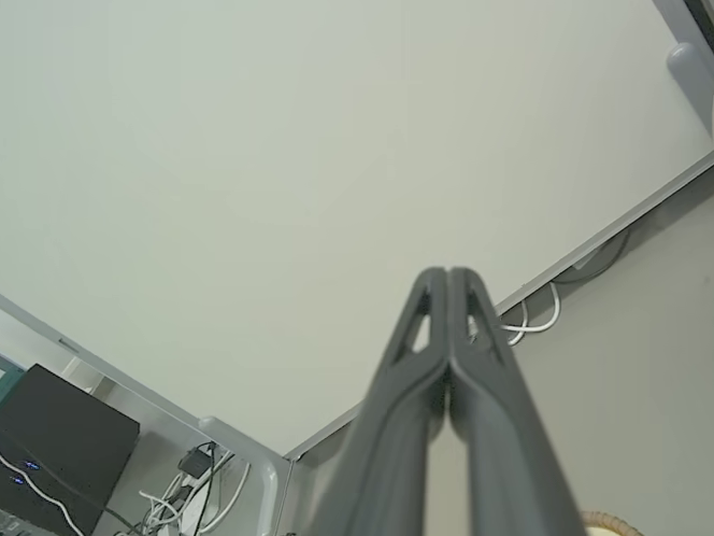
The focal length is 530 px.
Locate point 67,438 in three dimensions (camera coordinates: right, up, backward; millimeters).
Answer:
(-1056, -629, -2139)

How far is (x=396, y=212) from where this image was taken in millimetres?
757

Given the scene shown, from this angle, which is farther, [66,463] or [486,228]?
[66,463]

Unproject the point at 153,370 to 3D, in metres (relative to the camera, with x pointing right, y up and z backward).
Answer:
(-0.337, -0.173, -0.957)

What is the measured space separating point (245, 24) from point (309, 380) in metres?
0.57

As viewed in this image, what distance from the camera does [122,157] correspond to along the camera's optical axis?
0.75 metres

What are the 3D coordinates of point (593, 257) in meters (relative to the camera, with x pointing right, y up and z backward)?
(0.400, 0.017, -0.845)

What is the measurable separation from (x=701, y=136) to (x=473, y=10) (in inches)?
14.30

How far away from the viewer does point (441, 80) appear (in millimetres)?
652

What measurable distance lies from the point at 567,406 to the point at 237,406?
58.3 cm

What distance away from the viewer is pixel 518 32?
0.61 m

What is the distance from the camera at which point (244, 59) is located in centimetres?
66.4

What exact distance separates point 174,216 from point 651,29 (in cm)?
68.3

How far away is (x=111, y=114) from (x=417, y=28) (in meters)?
0.40

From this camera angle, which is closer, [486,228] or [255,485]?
[486,228]

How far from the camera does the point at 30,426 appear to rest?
2.05 meters

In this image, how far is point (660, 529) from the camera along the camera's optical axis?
1.635ft

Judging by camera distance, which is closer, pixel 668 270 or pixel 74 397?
pixel 668 270

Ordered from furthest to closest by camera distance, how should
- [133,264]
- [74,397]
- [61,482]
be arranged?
[74,397] → [61,482] → [133,264]

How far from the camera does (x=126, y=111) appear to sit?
71.4 centimetres

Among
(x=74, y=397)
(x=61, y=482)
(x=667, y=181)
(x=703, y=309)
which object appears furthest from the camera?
(x=74, y=397)

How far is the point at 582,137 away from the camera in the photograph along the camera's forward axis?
0.67 m

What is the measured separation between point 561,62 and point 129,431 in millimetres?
2348
